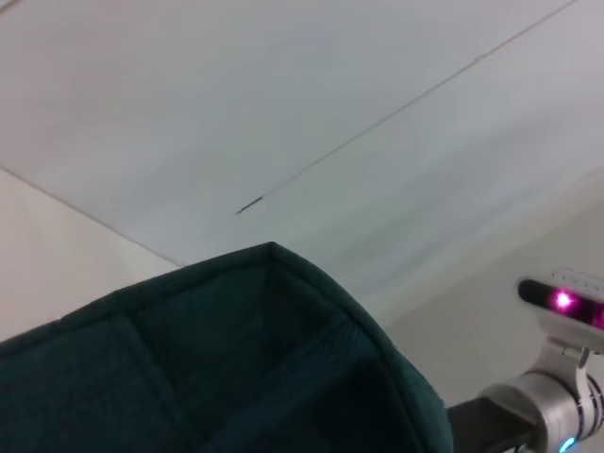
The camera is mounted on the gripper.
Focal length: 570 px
> How far away from the viewer does the point at column 132, row 278 sit, in centimeters?
That's 60.3 centimeters.
> Please compute the straight-line distance between the point at column 132, row 278 and the point at column 595, row 256. Answer in centimeters.
Somewhere around 142.0 centimeters.
> How much farther from the camera is the point at column 511, row 261 than the point at column 361, row 192, in centimeters?
The gap is 81.8 centimeters.
